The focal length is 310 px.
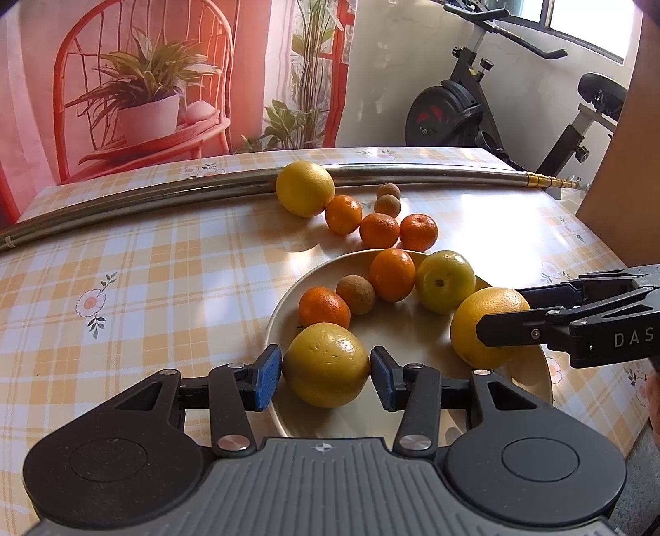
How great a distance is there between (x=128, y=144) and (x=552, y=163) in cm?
114.8

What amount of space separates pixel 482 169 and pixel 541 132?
3.229ft

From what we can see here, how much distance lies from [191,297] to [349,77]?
139.3 centimetres

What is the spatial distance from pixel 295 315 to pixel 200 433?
96 millimetres

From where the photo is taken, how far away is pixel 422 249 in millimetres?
283

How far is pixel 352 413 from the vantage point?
0.170m

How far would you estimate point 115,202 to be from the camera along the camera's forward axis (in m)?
0.272

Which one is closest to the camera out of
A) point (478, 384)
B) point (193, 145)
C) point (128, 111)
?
point (478, 384)

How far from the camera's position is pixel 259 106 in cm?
71.5

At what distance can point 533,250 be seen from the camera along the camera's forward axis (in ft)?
1.066

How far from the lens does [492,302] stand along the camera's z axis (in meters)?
0.175

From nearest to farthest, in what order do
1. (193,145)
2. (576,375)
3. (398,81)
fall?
(576,375) < (193,145) < (398,81)

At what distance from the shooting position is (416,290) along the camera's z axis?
24.5cm

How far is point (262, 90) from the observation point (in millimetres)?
688

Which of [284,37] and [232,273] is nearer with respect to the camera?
[232,273]

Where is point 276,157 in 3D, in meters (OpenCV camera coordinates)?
(-0.069, -0.178, 0.425)

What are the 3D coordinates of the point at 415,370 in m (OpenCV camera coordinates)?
(0.032, 0.032, 0.102)

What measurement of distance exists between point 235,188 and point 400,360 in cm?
24.1

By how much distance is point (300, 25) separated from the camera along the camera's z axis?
627mm

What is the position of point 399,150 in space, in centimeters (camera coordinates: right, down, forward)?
(13.3, -22.7, 50.1)

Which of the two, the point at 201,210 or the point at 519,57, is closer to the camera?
the point at 201,210

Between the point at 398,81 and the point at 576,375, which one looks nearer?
the point at 576,375

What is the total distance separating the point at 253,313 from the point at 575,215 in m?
0.641
